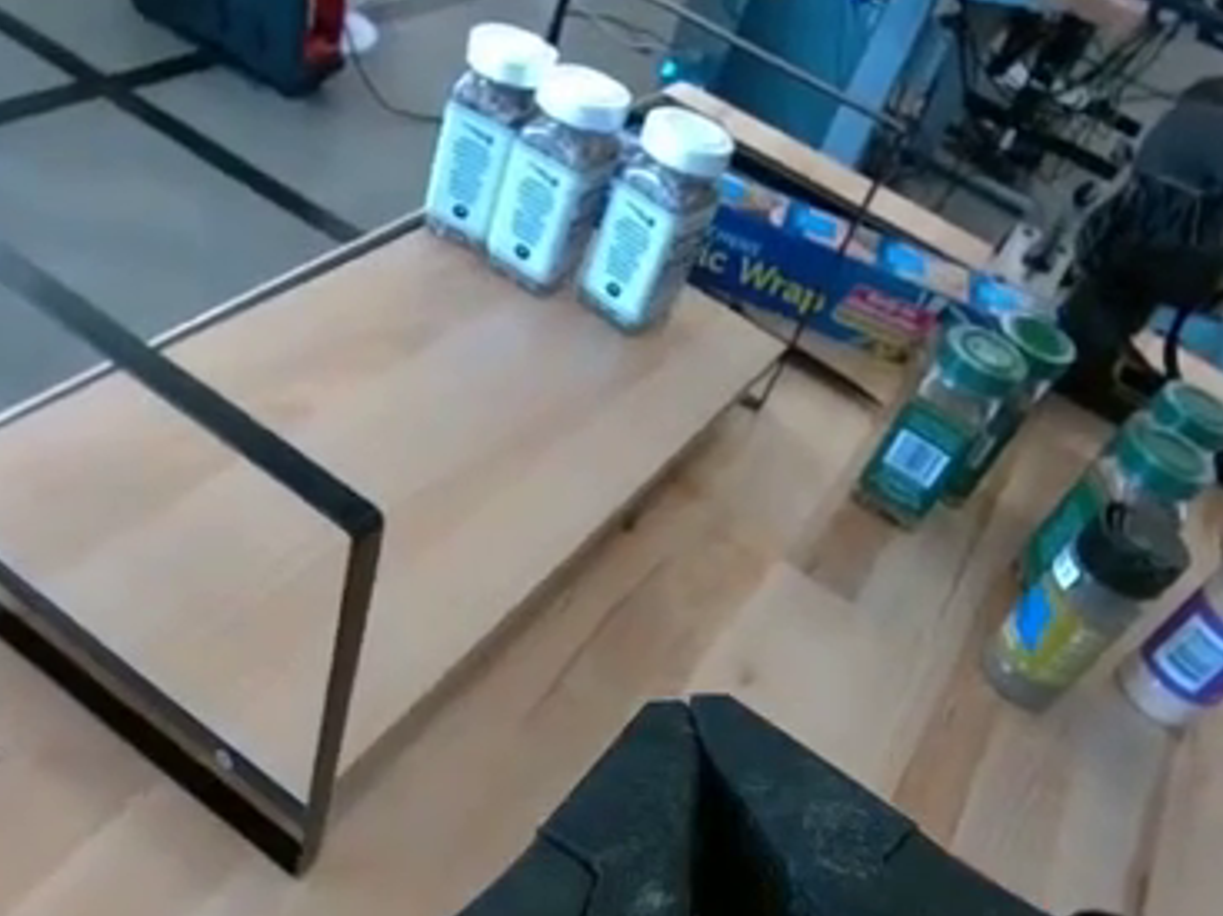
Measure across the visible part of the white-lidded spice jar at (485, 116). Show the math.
Physical span: about 10.8 cm
Edge pixels: (440, 230), (520, 29)
Apparent span = sqrt((520 - 440)^2 + (230 - 29)^2) = 216 px
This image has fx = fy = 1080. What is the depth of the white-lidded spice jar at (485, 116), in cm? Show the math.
Depth = focal length * physical span / apparent span = 1080 * 10.8 / 216 = 54.0 cm
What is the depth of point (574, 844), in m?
0.072
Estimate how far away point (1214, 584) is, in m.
0.523
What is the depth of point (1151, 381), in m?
0.765
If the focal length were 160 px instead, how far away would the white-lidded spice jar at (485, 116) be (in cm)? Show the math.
Depth = focal length * physical span / apparent span = 160 * 10.8 / 216 = 8.0 cm
